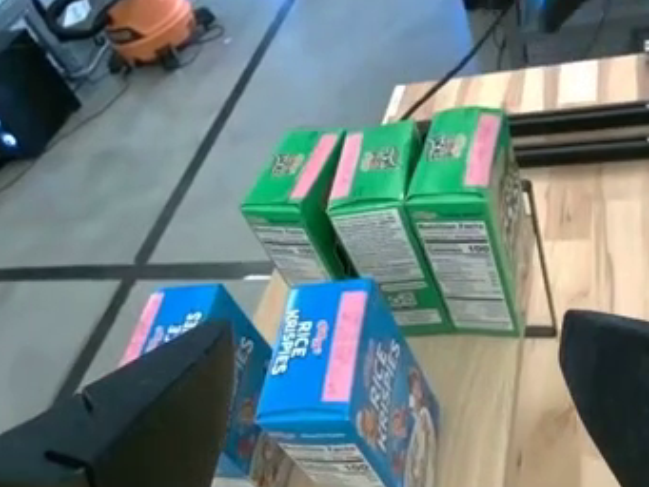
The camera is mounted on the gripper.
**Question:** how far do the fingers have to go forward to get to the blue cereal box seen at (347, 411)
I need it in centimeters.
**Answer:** 10.9 centimeters

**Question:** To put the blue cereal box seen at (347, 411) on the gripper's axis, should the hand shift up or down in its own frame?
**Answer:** down

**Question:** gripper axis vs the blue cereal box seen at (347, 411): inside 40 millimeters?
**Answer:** no

